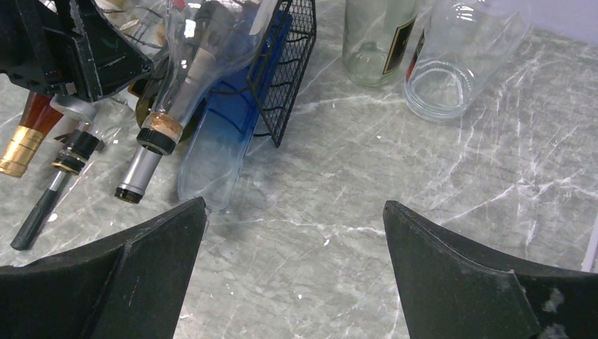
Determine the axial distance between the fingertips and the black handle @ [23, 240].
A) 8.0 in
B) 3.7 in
B)
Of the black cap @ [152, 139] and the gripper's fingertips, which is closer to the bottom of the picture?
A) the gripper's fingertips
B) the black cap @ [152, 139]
A)
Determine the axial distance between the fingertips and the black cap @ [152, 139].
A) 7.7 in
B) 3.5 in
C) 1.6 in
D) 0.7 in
B)
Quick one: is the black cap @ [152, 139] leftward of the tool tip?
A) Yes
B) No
A)
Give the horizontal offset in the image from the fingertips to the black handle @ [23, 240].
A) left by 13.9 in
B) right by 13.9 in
A)
